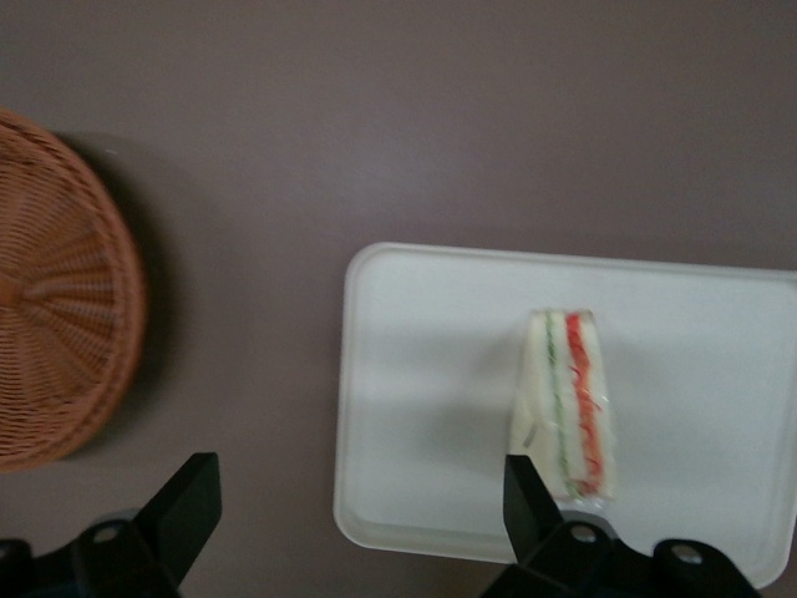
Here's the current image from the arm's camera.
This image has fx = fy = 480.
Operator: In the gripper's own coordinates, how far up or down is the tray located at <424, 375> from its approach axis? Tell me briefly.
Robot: Go 4.6cm down.
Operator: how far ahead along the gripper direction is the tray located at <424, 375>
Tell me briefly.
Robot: It's 23.8cm.
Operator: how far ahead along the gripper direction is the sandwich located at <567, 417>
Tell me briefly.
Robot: It's 18.6cm.
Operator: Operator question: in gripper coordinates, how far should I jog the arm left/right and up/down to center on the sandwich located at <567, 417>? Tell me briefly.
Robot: Move the gripper 13.6cm to the right and 6.3cm down.
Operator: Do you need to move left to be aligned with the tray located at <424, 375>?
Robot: nope
